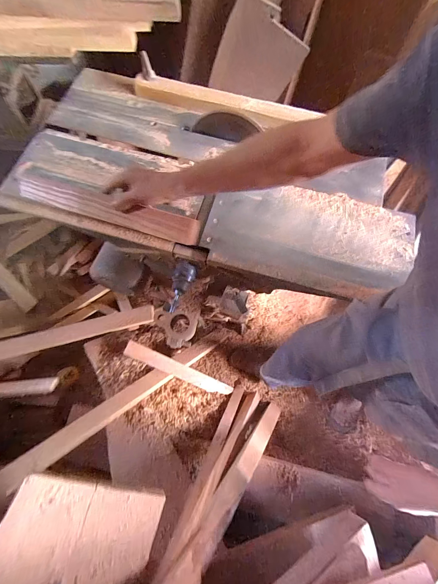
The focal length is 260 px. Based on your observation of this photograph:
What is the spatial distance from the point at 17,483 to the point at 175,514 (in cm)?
43.3

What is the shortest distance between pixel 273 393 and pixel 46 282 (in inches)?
47.68

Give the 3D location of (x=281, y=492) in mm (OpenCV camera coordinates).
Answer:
(215, 693, 899)

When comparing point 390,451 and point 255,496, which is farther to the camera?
point 390,451

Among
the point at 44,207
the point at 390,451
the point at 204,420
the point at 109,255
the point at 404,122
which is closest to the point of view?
the point at 404,122

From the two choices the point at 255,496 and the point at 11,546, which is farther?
the point at 255,496

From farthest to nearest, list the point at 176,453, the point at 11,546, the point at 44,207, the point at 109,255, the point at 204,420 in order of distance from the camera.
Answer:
the point at 204,420 → the point at 176,453 → the point at 109,255 → the point at 44,207 → the point at 11,546

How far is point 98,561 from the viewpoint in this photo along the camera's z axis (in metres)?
0.483

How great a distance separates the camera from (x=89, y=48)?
0.902 meters

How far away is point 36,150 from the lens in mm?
680

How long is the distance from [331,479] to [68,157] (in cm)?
128.6

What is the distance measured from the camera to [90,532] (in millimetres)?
490

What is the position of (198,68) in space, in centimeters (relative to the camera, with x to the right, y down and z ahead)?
(-8.5, -90.9, 105.9)

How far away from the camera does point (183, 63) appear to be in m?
1.047

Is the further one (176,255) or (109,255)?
(109,255)

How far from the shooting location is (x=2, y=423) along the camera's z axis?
979 mm

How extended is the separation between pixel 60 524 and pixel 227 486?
0.384m

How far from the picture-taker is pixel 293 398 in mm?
1172

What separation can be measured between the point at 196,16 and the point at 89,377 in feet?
4.694

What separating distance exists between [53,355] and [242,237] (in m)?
0.987

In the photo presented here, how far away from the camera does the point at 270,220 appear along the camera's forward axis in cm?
62.7

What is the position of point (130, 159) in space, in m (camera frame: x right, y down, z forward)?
(-0.231, -0.347, 0.680)

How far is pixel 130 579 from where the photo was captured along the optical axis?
0.496 m
